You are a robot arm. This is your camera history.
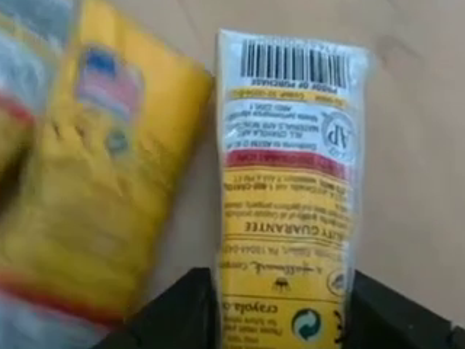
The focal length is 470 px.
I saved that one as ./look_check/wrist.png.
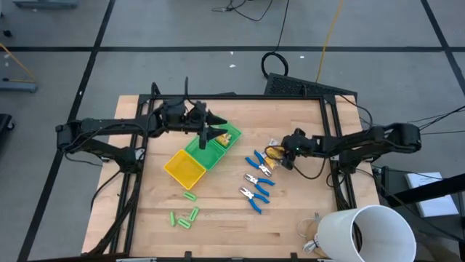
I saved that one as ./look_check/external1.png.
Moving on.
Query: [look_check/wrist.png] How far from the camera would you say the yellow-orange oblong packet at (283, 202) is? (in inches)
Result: 3.6 in
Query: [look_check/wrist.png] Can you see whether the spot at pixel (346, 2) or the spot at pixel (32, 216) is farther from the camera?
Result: the spot at pixel (346, 2)
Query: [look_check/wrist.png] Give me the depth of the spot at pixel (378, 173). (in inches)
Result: 4.8 in
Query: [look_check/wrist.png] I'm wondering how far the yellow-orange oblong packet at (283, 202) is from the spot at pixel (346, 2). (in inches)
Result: 3.1 in
